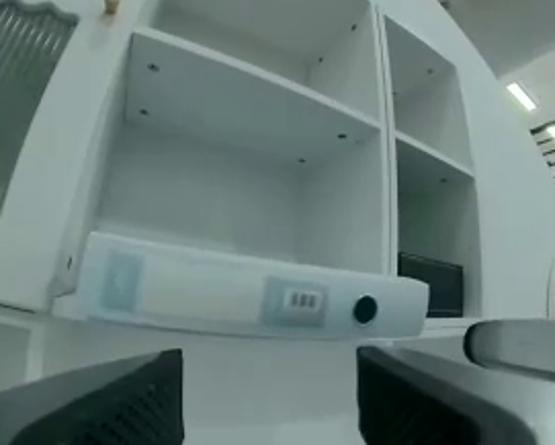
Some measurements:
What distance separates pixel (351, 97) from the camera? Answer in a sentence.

Its depth is about 57.1 cm.

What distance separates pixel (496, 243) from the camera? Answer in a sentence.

Its depth is about 114.0 cm.

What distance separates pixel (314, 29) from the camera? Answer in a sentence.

Its depth is about 64.4 cm.

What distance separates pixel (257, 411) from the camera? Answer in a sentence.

Its depth is about 55.8 cm.

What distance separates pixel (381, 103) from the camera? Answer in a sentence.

Its depth is about 49.5 cm.

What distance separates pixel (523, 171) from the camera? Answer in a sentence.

Its depth is about 149.5 cm.

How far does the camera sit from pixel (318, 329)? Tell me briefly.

About 25.8 cm from the camera.

